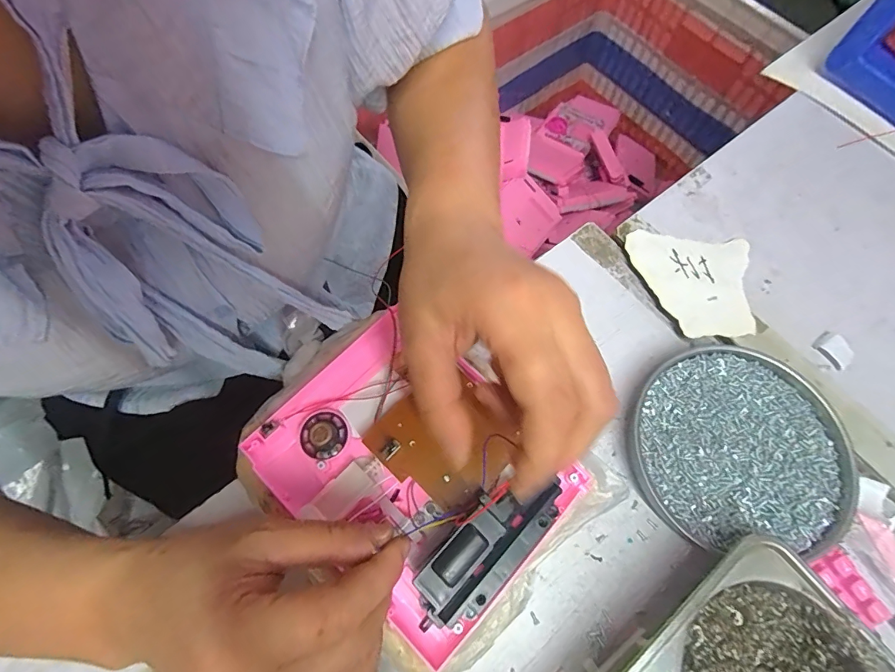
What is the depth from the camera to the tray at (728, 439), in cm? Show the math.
Opposite edges: (627, 454), (854, 454)
Real size across the view ≈ 15.1 cm
Apparent size = 854 - 627 = 227 px
Focal length ≈ 450 px
Depth = focal length * real size / apparent size = 450 * 15.1 / 227 = 29.9 cm
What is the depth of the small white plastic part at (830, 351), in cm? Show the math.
Opposite edges: (822, 333), (844, 370)
Real size across the view ≈ 3.2 cm
Apparent size = sqrt((844 - 822)^2 + (370 - 333)^2) = 43 px
Depth = focal length * real size / apparent size = 450 * 3.2 / 43 = 33.5 cm
